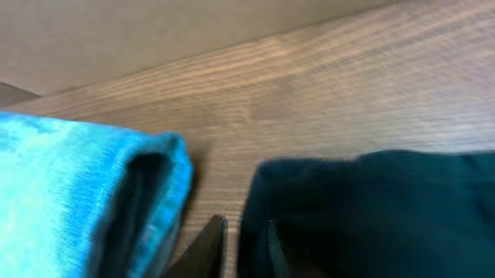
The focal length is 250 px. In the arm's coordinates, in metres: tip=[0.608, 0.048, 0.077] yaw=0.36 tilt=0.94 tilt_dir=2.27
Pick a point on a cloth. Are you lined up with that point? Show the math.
Cloth: at (97, 177)
Going straight down, the gripper lands at: (296, 237)
Offset right in the image ≈ -0.089 m
Offset up in the image ≈ 0.028 m
Image right, in the arm's axes = (cos(yaw), sin(yaw)) = (cos(0.36), sin(0.36)) = (0.936, 0.352)
Image up, in the arm's axes = (-sin(yaw), cos(yaw)) = (-0.352, 0.936)
Move = offset right × image right + offset up × image up = -0.089 × (0.936, 0.352) + 0.028 × (-0.352, 0.936) = (-0.093, -0.005) m
Goal = tip + move = (0.608, 0.048) + (-0.093, -0.005) = (0.515, 0.043) m
Length of the move = √((-0.093)² + (-0.005)²) = 0.093 m
Lined up (within 0.02 m)? 0.093 ≥ 0.02, so no
